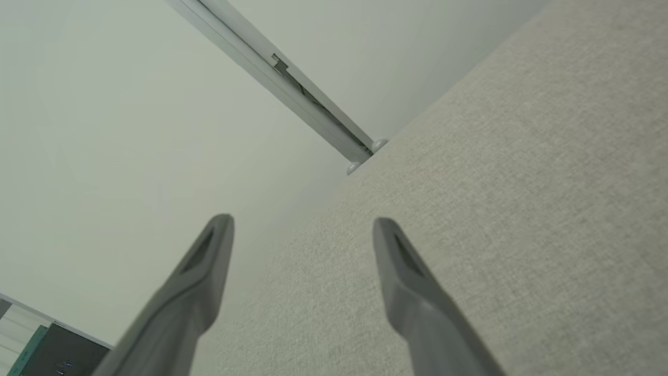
Q1. Estimate the distance between the camera and the surface at (426, 334). Use mm. No need to be exact. Return JSON.
A1. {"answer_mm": 73}

Q2. is the surface at (634, 135) further away than 100 millimetres from cam
Return JSON.
A2. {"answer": true}

Q3. Report the depth value at the surface at (562, 104). Use mm. No need to be exact. Return JSON.
A3. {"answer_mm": 253}

Q4. How far is the surface at (524, 100) from me, looking through this camera in mm? No need to be exact. Return JSON.
A4. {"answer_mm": 286}

